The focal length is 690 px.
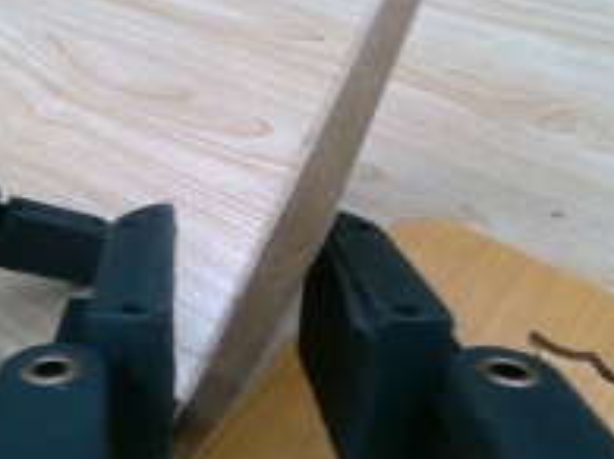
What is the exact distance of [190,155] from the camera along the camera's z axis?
0.262m

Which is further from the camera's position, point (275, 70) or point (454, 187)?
point (275, 70)

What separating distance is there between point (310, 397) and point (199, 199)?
0.091 meters

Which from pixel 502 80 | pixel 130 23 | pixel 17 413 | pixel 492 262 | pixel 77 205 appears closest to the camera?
pixel 17 413

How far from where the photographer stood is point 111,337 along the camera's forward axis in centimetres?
7.2

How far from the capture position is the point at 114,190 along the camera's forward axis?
251 millimetres

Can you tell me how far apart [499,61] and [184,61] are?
5.18 inches

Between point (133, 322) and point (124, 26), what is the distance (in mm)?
286

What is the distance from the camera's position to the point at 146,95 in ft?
0.947

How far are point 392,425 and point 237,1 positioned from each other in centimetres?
29.1

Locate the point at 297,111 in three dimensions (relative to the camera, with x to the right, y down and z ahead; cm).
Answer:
(-0.5, -4.7, 27.8)

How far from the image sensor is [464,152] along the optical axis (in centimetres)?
25.8

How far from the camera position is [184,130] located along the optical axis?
0.895 ft

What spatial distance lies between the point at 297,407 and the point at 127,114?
153mm

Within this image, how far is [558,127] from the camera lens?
0.264 m

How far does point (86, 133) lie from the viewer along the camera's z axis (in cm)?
27.4

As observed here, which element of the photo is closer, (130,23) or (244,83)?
(244,83)

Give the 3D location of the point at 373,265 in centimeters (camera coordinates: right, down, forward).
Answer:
(0.8, 0.5, 8.9)

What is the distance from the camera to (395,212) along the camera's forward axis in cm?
23.9

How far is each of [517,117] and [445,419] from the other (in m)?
0.212

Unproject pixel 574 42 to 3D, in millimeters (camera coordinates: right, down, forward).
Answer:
(105, -75, 299)

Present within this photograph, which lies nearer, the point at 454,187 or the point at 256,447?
the point at 256,447

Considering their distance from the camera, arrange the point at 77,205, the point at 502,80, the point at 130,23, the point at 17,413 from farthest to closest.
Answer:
the point at 130,23 > the point at 502,80 > the point at 77,205 > the point at 17,413
